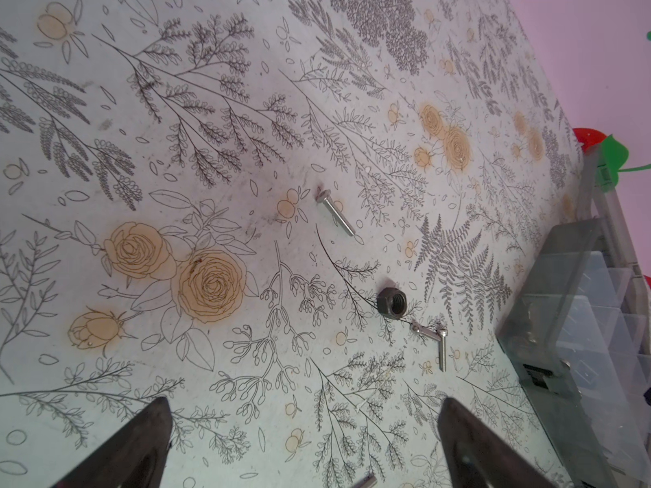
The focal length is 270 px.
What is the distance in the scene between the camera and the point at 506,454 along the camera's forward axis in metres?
0.069

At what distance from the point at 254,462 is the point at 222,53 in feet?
0.761

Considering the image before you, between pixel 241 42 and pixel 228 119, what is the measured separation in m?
0.050

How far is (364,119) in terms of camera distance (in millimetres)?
224

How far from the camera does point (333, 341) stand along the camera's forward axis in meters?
0.191

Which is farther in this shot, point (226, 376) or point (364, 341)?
point (364, 341)

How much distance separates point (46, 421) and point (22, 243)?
0.246 feet

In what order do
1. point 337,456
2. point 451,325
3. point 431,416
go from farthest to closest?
1. point 451,325
2. point 431,416
3. point 337,456

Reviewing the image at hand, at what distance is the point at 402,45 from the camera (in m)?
0.255

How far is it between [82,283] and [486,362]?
0.334 metres

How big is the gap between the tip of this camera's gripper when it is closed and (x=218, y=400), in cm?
8.3

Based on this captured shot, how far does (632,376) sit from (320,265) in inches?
15.55

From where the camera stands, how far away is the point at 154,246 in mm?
139

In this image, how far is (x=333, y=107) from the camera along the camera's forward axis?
0.683 ft

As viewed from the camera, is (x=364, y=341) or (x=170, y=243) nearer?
(x=170, y=243)

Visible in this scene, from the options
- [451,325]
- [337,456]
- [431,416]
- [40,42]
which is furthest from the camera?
[451,325]

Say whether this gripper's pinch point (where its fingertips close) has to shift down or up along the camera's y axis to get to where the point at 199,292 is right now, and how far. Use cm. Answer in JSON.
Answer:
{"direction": "up", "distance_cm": 2.8}

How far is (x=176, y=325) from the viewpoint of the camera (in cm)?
14.1

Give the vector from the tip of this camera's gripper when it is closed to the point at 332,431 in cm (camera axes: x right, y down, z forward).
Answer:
(1.0, 6.7, 9.1)

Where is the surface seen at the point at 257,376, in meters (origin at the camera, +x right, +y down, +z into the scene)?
(-0.042, 0.076, 0.161)

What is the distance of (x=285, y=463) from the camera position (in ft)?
0.543

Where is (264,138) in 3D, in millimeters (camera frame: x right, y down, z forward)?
(-40, -63, 177)

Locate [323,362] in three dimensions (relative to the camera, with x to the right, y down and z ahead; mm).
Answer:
(-2, 76, 186)

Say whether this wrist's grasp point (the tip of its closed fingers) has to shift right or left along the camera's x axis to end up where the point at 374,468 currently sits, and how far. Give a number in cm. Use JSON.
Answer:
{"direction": "right", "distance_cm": 4.2}

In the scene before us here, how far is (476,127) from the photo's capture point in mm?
306

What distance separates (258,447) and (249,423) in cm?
1.5
